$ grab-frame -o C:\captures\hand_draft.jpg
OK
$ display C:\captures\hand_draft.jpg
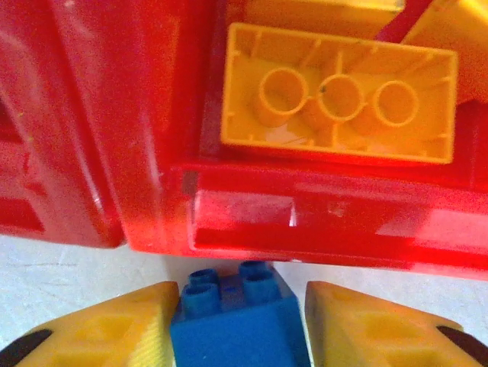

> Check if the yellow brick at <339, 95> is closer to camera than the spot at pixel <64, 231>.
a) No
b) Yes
a
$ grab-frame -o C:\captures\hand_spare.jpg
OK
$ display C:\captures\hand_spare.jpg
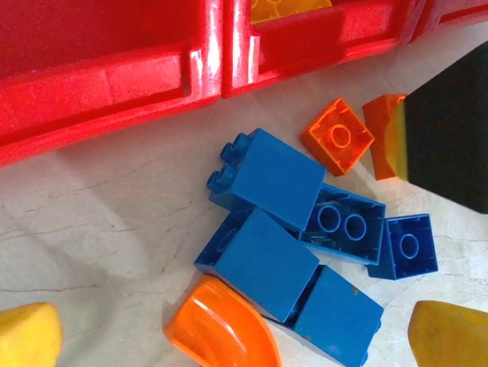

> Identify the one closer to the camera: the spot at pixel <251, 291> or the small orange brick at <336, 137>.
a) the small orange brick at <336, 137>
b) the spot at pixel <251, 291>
b
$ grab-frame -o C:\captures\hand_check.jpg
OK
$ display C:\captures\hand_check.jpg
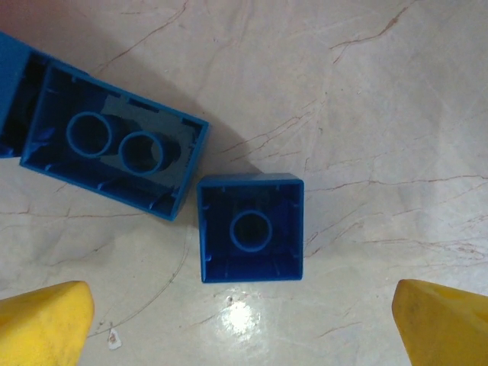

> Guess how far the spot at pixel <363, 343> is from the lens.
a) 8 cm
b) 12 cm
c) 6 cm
b
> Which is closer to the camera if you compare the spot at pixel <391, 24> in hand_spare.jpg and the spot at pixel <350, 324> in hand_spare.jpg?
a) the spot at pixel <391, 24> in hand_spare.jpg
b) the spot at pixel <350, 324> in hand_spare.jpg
b
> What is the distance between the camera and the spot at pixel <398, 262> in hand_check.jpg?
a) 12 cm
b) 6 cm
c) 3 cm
a
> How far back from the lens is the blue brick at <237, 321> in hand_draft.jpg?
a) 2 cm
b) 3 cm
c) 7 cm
c
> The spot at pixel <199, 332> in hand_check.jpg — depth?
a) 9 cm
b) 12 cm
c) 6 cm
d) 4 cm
b
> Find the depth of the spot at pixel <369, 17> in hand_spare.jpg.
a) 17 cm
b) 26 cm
a
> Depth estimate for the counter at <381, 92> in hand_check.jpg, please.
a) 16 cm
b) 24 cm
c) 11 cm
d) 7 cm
c
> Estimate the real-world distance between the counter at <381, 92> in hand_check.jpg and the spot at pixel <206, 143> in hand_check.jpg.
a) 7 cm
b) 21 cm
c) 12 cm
a
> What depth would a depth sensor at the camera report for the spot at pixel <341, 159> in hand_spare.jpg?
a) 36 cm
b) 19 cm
b
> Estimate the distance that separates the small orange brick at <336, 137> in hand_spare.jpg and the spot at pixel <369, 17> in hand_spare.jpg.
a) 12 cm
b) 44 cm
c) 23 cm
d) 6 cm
d
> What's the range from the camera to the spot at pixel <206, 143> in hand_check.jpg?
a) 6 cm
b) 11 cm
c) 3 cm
b
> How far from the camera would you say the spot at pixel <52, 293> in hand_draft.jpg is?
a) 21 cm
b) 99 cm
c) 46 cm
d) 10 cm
d
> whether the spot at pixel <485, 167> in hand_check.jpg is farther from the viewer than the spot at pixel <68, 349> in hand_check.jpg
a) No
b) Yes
b
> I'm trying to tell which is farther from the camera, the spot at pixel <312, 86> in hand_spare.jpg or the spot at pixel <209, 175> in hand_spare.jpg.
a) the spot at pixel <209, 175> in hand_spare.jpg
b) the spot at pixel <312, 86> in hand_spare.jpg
b
